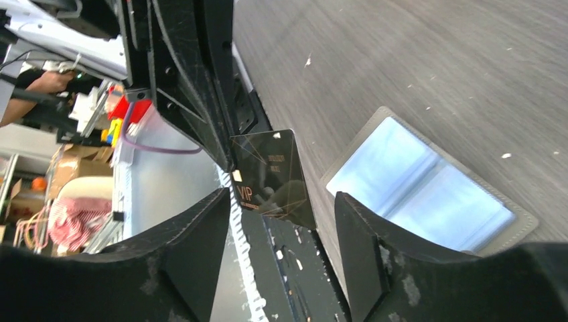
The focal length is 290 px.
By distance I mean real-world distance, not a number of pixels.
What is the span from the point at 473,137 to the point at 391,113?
0.270 feet

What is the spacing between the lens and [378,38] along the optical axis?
0.348 metres

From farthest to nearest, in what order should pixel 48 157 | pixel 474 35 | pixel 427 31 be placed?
pixel 48 157 > pixel 427 31 > pixel 474 35

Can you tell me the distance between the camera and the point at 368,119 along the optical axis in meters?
0.329

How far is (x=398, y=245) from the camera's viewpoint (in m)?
0.076

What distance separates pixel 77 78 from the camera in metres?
1.222

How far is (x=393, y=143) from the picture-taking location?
272mm

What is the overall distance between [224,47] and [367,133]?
0.162 meters

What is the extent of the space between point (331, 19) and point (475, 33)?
199 millimetres

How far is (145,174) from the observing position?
72.4cm

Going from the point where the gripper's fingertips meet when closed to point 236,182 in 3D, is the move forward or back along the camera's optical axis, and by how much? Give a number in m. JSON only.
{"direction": "forward", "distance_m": 0.057}

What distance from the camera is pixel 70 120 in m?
1.297

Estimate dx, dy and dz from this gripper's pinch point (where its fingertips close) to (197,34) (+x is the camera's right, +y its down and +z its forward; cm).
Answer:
(-5.3, -9.8, 3.5)

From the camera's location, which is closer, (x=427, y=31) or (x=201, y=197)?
(x=427, y=31)

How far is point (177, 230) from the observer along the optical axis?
0.292 ft

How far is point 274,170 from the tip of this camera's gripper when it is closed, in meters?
0.022

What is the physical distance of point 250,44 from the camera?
0.550m

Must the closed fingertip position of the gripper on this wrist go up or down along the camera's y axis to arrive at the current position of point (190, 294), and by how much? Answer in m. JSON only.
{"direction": "down", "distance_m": 0.022}

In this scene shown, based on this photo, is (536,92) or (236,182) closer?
(236,182)

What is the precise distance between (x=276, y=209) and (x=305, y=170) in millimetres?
198

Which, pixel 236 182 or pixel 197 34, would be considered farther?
pixel 236 182

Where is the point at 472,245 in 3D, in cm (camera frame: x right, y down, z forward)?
(14.5, 6.5, 22.2)

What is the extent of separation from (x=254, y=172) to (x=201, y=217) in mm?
86

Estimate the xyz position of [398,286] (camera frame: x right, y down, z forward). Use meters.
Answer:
(0.024, 0.027, 0.062)

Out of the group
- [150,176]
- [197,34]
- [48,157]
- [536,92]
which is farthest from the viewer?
[48,157]

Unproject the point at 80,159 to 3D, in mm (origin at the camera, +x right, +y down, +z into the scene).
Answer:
(-2081, -21, 2903)

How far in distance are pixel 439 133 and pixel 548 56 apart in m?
0.097
